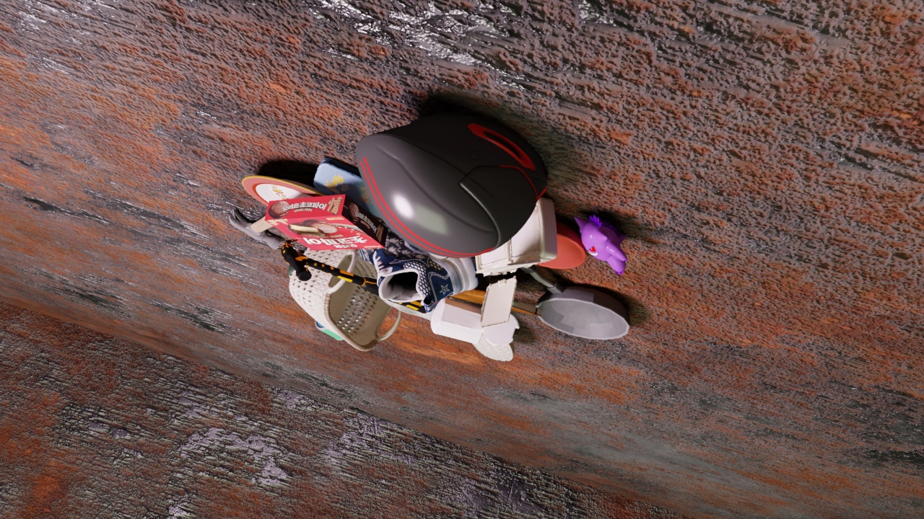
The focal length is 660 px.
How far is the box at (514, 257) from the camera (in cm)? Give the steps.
Edges: (550, 200), (481, 324)
True size across the view ≈ 20.9 cm
Apparent size = √((550 - 481)² + (324 - 200)²) = 142 px
Depth = focal length × true size / apparent size = 660 × 20.9 / 142 = 97.1 cm
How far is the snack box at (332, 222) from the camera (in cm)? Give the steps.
Edges: (270, 224), (378, 221)
True size across the view ≈ 18.2 cm
Apparent size = √((378 - 270)² + (224 - 221)²) = 108 px
Depth = focal length × true size / apparent size = 660 × 18.2 / 108 = 111.2 cm
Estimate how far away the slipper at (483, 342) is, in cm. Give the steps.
Edges: (447, 301), (513, 333)
True size across the view ≈ 16.0 cm
Apparent size = √((513 - 447)² + (333 - 301)²) = 73 px
Depth = focal length × true size / apparent size = 660 × 16.0 / 73 = 144.7 cm
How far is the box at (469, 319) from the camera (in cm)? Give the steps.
Edges: (432, 312), (513, 333)
True size across the view ≈ 16.7 cm
Apparent size = √((513 - 432)² + (333 - 312)²) = 84 px
Depth = focal length × true size / apparent size = 660 × 16.7 / 84 = 131.2 cm
